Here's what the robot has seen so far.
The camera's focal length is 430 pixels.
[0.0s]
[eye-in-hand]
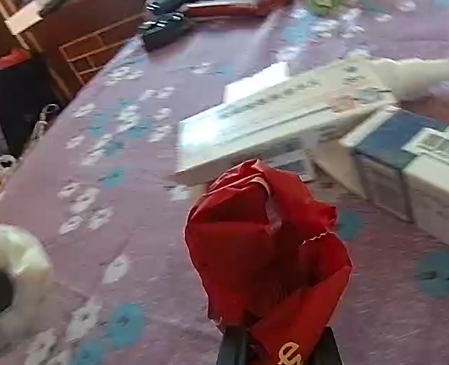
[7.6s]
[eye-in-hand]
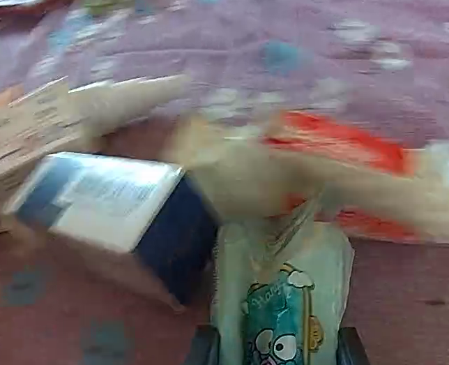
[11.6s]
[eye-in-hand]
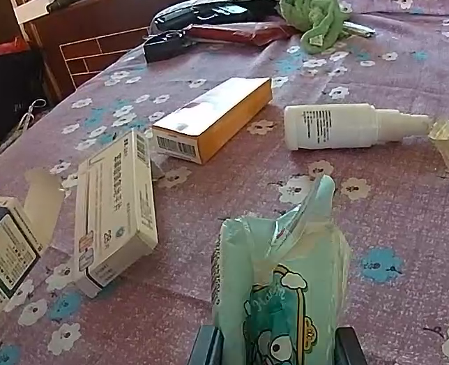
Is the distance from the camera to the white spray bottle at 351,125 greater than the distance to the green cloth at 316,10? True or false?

false

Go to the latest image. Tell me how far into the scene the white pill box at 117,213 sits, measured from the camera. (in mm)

231 mm

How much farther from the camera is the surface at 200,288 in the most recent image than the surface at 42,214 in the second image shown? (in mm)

56 mm

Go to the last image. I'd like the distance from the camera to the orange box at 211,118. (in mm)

311 mm

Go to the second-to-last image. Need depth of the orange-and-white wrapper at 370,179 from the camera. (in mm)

136 mm

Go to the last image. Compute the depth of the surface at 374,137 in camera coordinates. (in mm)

269 mm

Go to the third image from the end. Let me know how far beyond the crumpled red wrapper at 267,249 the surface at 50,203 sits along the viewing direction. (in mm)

224 mm

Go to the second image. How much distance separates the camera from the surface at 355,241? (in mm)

158 mm

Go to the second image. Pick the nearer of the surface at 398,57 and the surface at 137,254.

the surface at 137,254

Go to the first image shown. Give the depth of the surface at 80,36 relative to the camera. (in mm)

1131 mm

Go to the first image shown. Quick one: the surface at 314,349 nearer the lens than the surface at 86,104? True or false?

true

